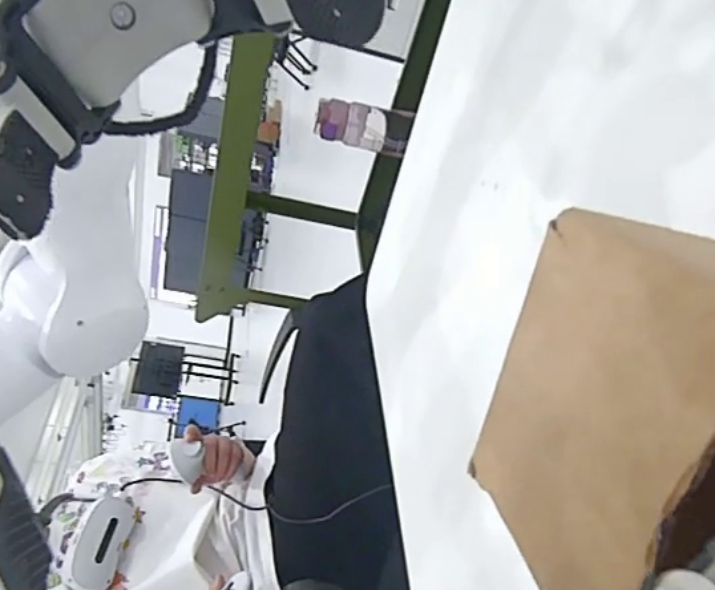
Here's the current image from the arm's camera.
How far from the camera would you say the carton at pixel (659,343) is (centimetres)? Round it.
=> Approximately 12 centimetres.
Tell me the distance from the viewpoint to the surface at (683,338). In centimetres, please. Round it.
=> Approximately 11 centimetres.
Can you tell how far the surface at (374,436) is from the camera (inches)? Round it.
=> Approximately 30 inches.
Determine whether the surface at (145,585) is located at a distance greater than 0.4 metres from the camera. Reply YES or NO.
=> YES.
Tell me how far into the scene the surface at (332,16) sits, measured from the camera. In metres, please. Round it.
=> Approximately 0.21 metres.
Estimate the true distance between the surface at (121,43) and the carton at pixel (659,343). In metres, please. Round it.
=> Approximately 0.20 metres.
